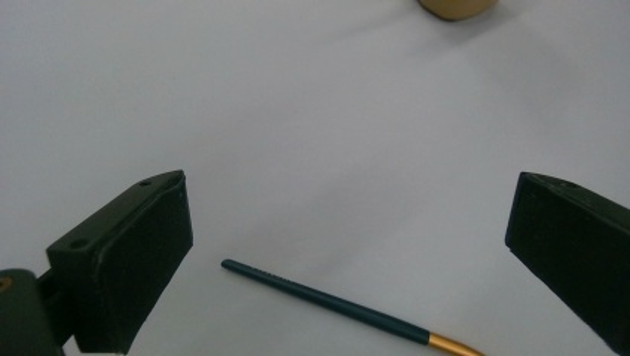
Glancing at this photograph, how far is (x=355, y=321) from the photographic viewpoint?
0.538 ft

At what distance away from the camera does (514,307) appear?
6.80 inches

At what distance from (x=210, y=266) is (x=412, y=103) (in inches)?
6.82

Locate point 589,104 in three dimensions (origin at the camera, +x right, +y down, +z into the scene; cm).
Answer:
(21.0, -5.6, 24.5)

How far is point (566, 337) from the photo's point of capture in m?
0.168

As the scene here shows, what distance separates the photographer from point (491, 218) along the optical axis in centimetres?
19.6

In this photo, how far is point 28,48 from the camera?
23.1 cm

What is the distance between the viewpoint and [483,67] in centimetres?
25.5

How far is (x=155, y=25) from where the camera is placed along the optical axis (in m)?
0.251

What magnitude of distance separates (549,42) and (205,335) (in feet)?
1.117

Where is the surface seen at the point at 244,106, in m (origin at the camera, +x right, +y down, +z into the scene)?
(-0.048, -0.050, 0.221)

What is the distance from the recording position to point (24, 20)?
24.3 centimetres

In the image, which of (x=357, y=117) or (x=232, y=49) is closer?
(x=357, y=117)

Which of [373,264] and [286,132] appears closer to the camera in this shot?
[373,264]

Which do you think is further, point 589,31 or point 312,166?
point 589,31

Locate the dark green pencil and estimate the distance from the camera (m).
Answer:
[327, 301], 0.163 m

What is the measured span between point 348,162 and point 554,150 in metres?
0.147

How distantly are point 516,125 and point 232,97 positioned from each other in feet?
0.666
